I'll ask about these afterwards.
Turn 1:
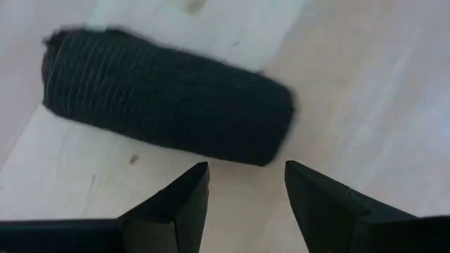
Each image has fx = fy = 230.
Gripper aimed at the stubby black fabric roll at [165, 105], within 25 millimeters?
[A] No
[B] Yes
A
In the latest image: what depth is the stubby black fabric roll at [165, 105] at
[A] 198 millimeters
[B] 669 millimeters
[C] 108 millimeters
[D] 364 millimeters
C
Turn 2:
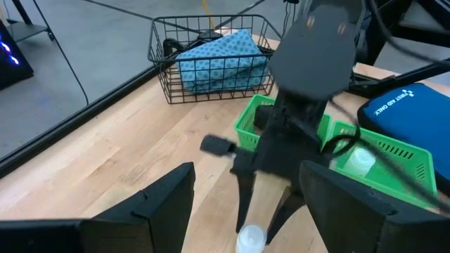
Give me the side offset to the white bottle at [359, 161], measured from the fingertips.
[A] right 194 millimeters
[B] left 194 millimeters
A
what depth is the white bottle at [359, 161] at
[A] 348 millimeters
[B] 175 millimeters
A
